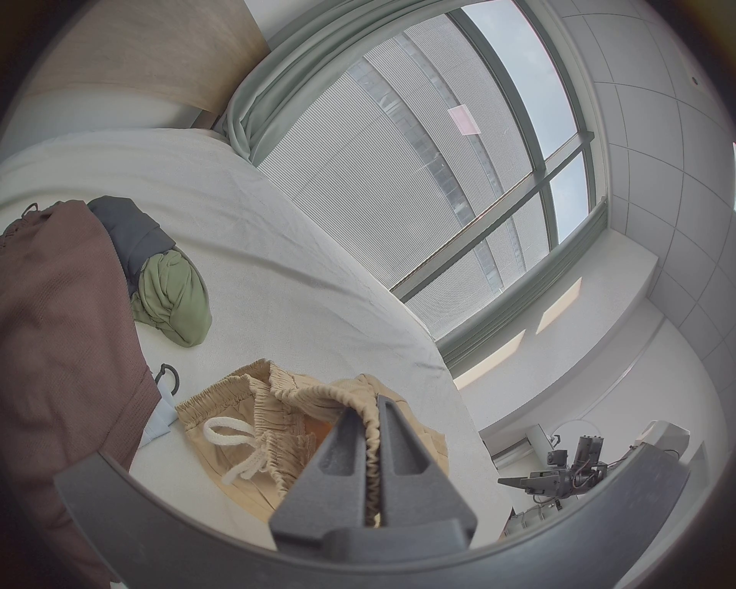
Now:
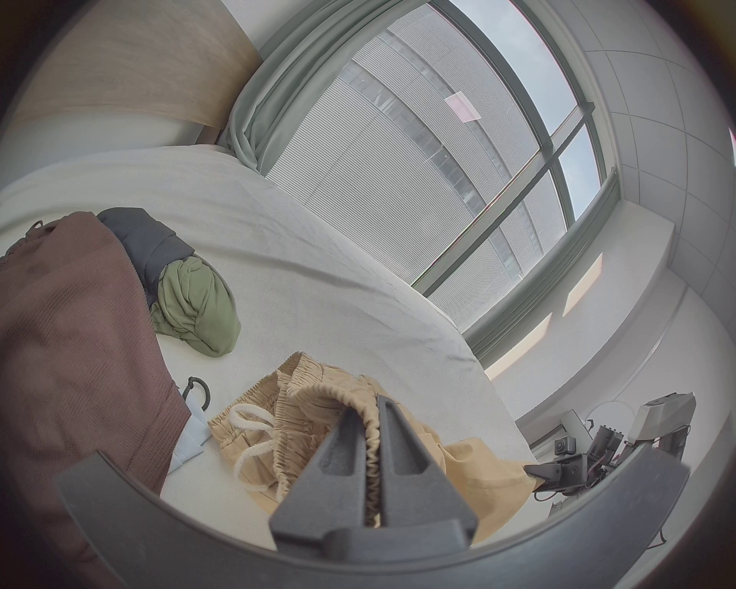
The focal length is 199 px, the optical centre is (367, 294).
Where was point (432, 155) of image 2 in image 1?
[429, 162]
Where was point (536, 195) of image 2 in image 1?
[525, 213]
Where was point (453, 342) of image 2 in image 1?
[424, 349]
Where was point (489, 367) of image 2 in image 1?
[457, 377]
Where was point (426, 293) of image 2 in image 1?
[403, 299]
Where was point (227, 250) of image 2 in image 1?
[207, 244]
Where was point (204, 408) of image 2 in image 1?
[173, 393]
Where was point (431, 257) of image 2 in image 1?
[412, 264]
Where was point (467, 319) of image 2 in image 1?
[442, 327]
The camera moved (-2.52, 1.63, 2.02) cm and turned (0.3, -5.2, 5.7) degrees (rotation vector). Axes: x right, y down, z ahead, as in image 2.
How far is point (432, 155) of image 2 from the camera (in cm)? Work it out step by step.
In image 1: (429, 162)
Lens distortion: too large to triangulate
Depth by eye ≈ 105.0 cm
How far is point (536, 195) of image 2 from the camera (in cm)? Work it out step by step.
In image 1: (525, 213)
Lens distortion: too large to triangulate
Depth by eye ≈ 118.5 cm
